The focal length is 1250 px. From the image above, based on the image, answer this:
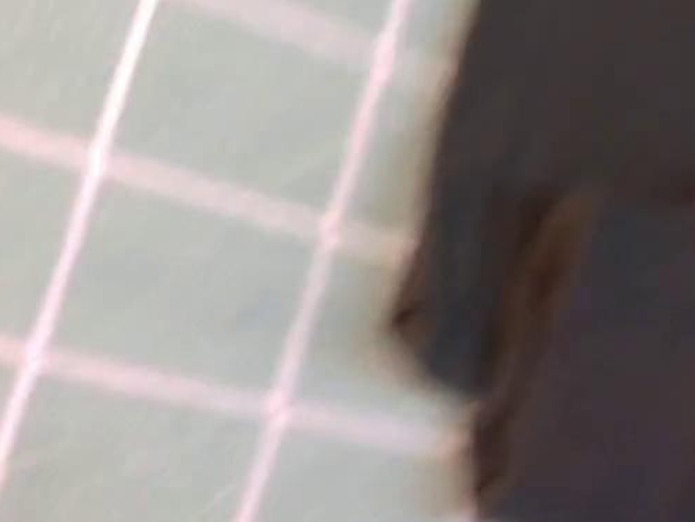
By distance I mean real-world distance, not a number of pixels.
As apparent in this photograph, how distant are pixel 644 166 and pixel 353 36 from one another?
0.075m

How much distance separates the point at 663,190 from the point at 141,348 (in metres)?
0.122

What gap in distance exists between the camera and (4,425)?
0.249 m

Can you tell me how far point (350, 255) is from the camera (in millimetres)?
267

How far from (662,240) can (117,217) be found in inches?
4.81

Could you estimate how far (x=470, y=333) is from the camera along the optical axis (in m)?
0.277

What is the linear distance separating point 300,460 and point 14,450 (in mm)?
55

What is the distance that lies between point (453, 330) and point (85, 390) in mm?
77

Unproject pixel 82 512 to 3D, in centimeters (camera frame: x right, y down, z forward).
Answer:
(-5.0, 4.9, 25.5)

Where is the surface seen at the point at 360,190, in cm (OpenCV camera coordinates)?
(0.3, -1.5, 26.6)

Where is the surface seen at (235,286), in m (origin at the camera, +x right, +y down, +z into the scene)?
(-0.022, 0.005, 0.260)

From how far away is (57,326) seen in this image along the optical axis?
25.0 centimetres

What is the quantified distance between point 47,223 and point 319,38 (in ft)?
0.211

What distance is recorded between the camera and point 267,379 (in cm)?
26.4

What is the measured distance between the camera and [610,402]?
11.26 inches

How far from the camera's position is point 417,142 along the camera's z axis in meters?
0.269

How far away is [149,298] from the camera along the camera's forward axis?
0.255 m

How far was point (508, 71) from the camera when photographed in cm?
27.4
